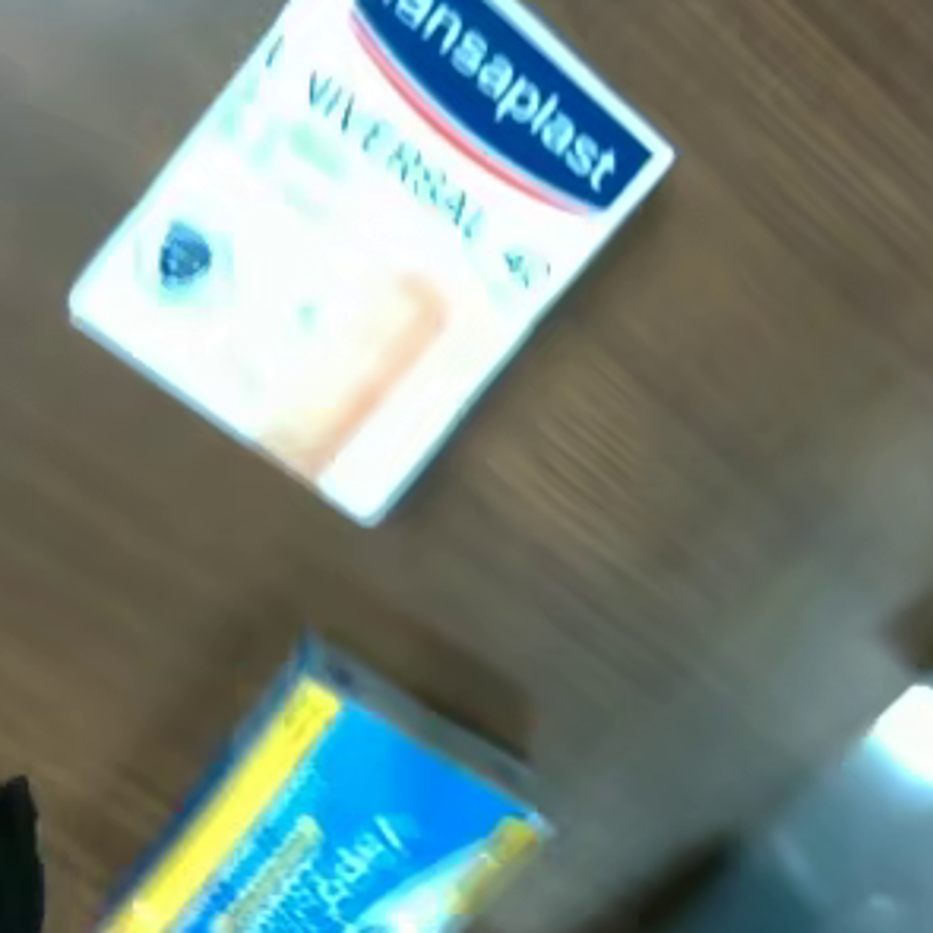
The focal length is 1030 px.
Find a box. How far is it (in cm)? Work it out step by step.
Pixel: (415, 166)
Endpoints: (210, 415), (530, 15)
Size in the image = √((530 - 210)² + (415 - 15)²) = 512 px
Real size ≈ 10.9 cm
Distance from the camera = focal length × real size / size in the image = 1030 × 10.9 / 512 = 21.9 cm
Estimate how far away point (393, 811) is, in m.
0.278
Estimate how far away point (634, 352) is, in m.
0.275
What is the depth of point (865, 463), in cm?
29.4
